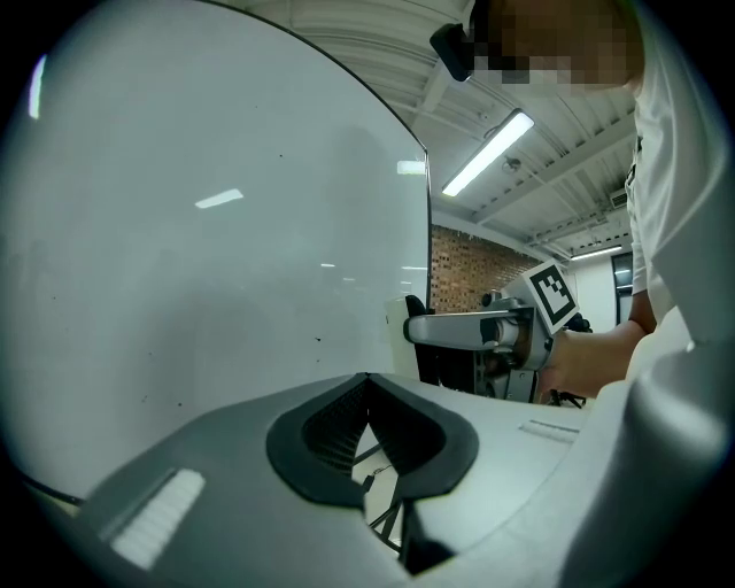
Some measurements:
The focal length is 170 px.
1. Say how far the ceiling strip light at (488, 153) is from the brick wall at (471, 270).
Approximately 1727 millimetres.
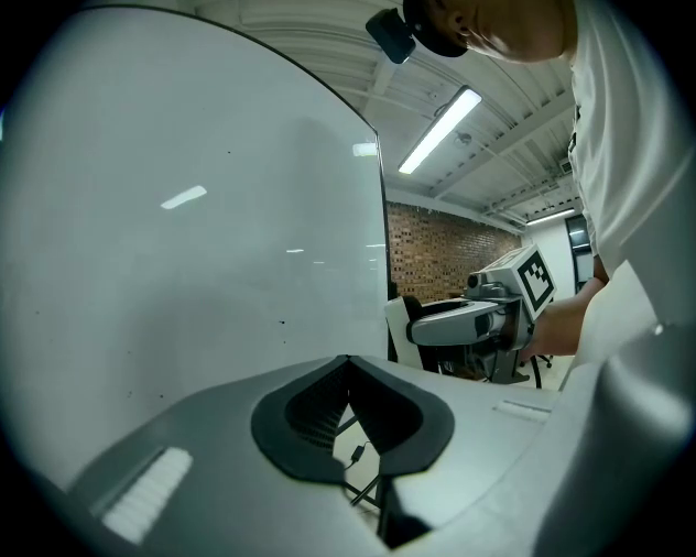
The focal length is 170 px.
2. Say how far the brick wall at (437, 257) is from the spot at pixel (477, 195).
Approximately 1530 millimetres.
